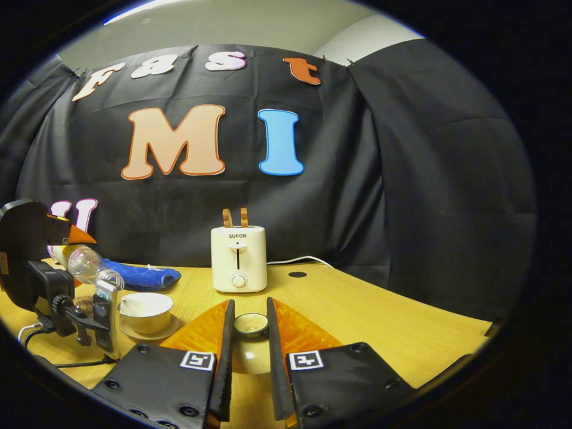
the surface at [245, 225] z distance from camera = 49 centimeters
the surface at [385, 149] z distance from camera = 71 centimeters
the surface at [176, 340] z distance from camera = 6 centimeters
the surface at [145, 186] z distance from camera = 54 centimeters
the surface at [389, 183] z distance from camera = 71 centimeters
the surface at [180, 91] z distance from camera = 54 centimeters
